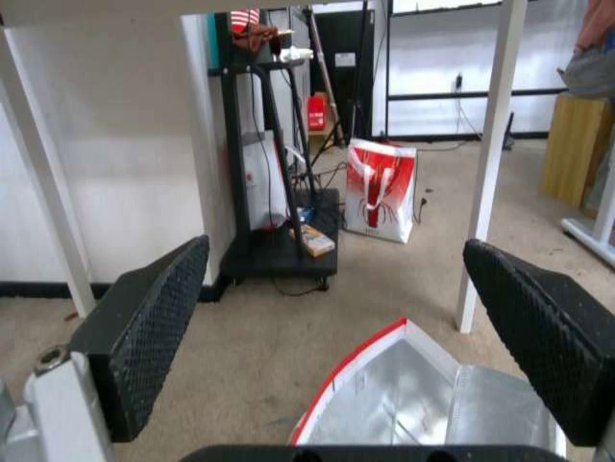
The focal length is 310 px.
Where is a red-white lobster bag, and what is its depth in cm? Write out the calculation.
Location: (381, 175)
Opposite edges: (347, 189), (413, 192)
Span in pixels = sqrt((413 - 347)^2 + (192 - 189)^2) = 66 px
Physical span ≈ 27.2 cm
Depth = focal length * physical span / span in pixels = 310 * 27.2 / 66 = 127.8 cm
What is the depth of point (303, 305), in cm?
101.0
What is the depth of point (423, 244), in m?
1.303
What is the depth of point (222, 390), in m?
0.759
